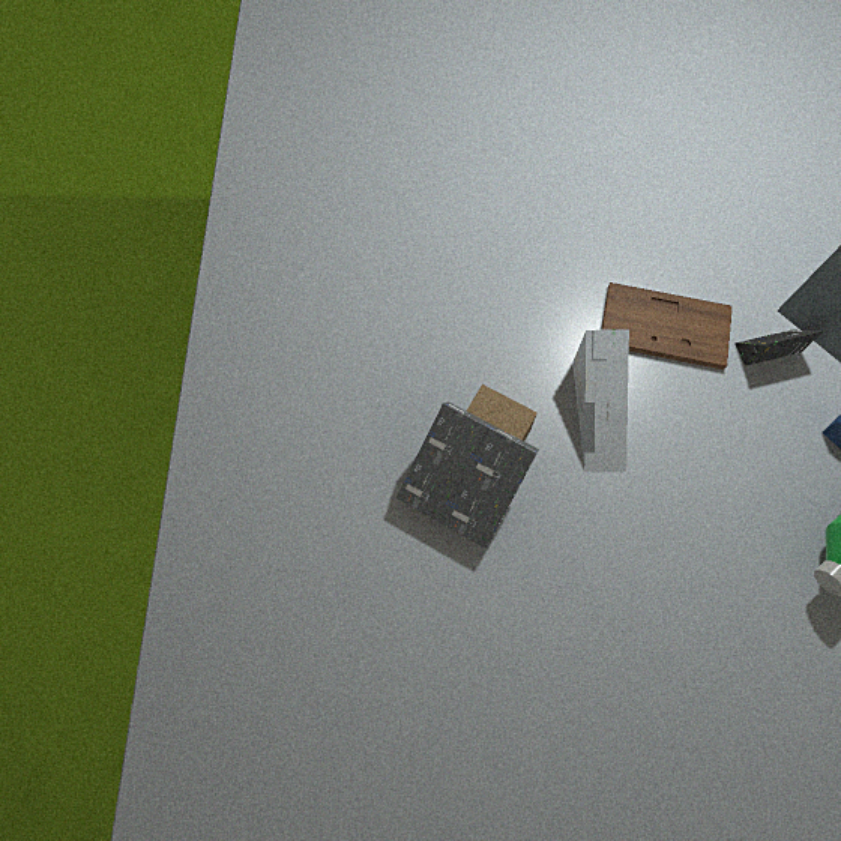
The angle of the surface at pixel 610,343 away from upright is 61 deg.
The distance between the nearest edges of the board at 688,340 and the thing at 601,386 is 0.6 inches.
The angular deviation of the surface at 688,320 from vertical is 90 deg.
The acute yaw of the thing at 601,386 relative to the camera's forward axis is 1 deg.
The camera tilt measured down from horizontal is 68 deg.
